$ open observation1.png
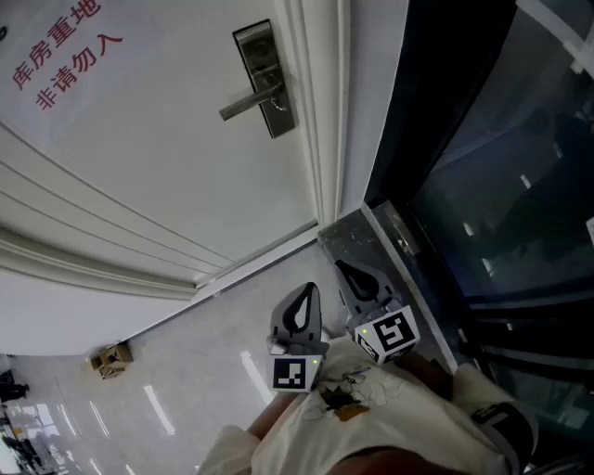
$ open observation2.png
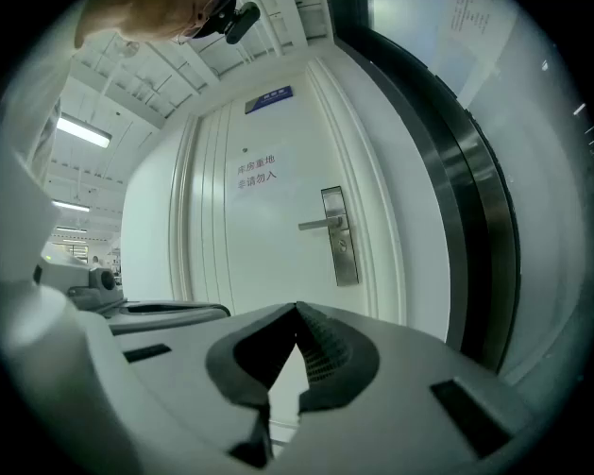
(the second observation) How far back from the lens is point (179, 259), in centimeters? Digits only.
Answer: 63.7
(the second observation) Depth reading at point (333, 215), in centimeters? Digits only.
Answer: 46.5
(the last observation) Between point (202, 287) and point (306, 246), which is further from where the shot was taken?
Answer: point (202, 287)
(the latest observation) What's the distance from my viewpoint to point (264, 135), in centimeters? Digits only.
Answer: 58.7
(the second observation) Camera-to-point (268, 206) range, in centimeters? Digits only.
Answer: 54.5
